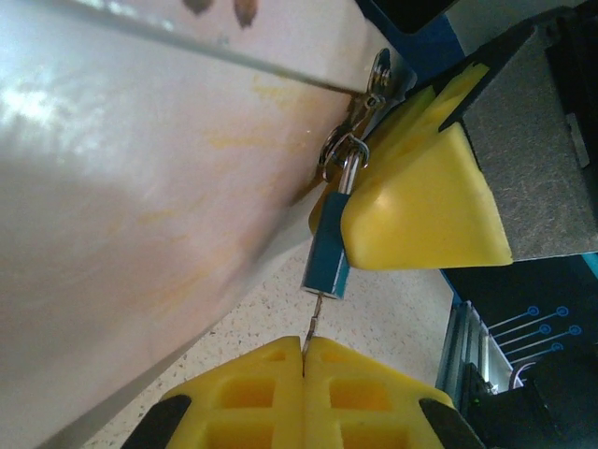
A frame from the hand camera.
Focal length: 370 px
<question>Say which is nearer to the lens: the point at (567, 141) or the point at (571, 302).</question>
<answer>The point at (567, 141).</answer>
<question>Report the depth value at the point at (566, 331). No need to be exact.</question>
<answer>24 in.</answer>
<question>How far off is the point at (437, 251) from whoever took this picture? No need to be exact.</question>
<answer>3 in.</answer>
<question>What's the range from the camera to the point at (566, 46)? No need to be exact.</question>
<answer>4 in.</answer>
